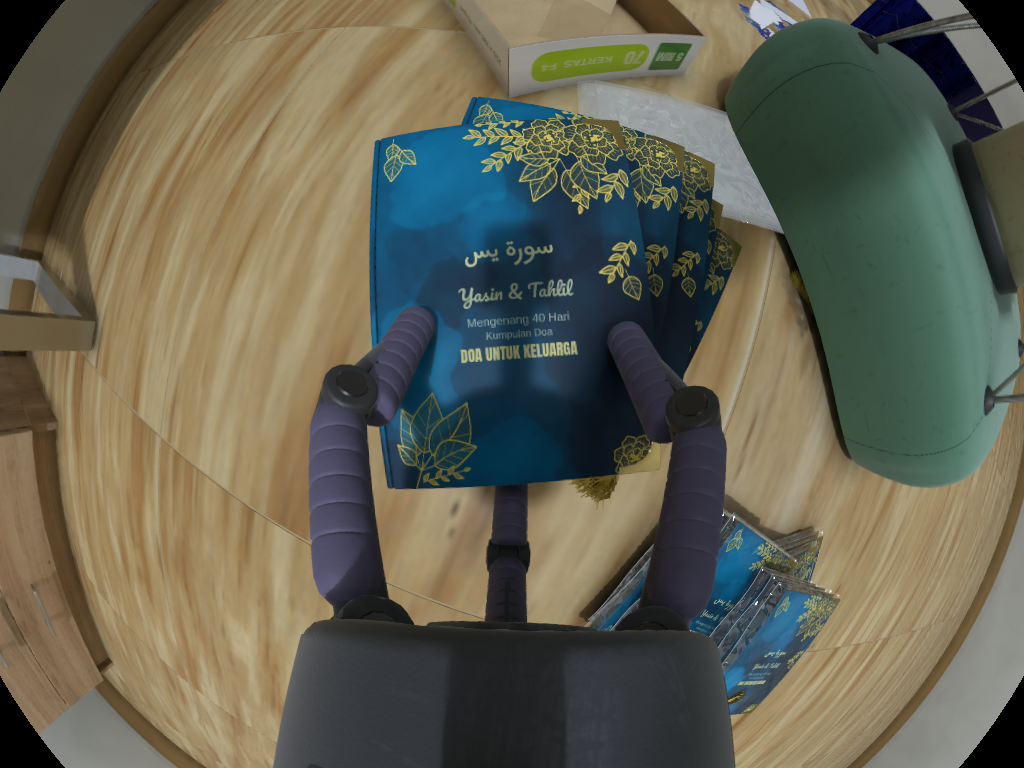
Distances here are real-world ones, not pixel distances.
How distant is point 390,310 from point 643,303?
0.096 m

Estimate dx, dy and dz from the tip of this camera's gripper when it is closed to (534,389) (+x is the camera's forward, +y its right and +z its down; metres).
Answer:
(-0.002, 0.006, 0.000)

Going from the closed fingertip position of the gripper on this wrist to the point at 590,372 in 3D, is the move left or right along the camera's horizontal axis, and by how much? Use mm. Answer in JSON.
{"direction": "right", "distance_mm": 26}

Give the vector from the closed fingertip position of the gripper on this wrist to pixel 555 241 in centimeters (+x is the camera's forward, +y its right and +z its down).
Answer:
(-0.5, 1.4, -5.5)

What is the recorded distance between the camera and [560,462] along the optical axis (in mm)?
129

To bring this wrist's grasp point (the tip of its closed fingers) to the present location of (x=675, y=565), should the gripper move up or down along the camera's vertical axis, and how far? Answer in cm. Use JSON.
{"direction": "down", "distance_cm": 3.1}

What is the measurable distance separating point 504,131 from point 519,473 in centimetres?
13.9

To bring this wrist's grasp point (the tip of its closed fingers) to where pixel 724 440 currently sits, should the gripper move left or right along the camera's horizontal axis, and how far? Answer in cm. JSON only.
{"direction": "right", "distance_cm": 4.7}

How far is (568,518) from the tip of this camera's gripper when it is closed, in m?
0.213

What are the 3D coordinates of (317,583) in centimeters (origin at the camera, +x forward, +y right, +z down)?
(4.9, -3.4, 3.5)

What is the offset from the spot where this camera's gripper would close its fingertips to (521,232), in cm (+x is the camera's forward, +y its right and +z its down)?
(-0.5, 0.1, -5.9)

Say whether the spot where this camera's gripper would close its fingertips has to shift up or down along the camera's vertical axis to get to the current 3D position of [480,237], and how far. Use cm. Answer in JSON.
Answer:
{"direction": "up", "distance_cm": 5.7}

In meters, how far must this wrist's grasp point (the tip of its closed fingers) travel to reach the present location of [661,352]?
0.072

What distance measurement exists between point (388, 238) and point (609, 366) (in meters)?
0.098

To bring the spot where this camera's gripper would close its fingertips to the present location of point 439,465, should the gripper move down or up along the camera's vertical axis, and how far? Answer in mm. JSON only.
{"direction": "down", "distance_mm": 28}

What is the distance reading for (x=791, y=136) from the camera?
196 millimetres

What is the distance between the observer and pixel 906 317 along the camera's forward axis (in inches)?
6.24

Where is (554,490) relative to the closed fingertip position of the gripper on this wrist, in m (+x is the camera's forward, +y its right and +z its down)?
(0.169, 0.035, 0.091)

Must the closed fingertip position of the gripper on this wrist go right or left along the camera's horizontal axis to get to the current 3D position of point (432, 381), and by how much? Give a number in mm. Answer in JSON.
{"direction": "left", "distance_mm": 32}

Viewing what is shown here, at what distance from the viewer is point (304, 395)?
293mm
